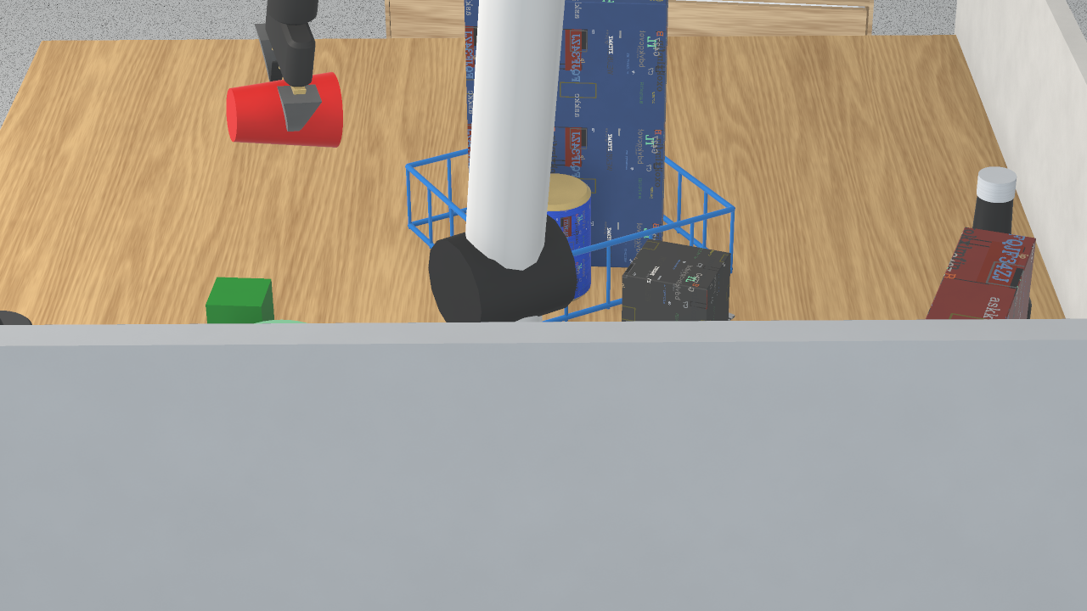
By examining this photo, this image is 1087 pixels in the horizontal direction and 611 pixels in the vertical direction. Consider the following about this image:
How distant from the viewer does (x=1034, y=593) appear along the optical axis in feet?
3.903

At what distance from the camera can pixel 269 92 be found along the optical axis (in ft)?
7.589

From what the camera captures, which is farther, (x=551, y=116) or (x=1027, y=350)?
(x=551, y=116)

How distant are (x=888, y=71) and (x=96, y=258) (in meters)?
0.968

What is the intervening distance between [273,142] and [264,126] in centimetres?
2.9

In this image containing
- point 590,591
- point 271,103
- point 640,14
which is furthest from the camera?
point 271,103

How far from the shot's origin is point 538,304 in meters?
2.007

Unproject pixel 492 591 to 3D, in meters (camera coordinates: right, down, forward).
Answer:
(-0.027, 0.149, 1.189)

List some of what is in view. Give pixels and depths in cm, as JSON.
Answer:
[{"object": "cup", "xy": [268, 120], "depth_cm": 230.8}]

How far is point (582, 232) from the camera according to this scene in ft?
7.240

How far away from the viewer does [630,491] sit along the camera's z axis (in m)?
1.157

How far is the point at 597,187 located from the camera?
7.402ft

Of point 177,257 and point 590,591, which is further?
point 177,257

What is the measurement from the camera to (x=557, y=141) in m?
2.234

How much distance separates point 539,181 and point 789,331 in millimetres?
835

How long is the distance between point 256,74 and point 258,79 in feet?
0.050

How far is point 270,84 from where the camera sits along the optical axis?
2324 mm

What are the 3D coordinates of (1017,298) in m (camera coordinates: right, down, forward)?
(0.355, -0.005, 1.715)
